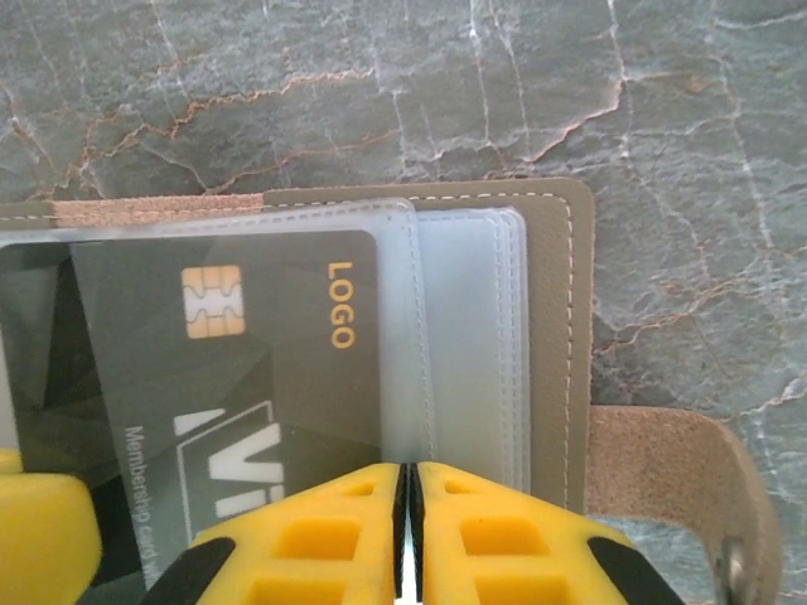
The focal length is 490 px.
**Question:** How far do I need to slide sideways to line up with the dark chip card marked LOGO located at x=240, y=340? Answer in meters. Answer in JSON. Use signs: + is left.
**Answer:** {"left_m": 0.030}

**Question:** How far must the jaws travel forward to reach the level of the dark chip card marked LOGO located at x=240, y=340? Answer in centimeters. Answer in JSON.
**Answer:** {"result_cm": 0.6}

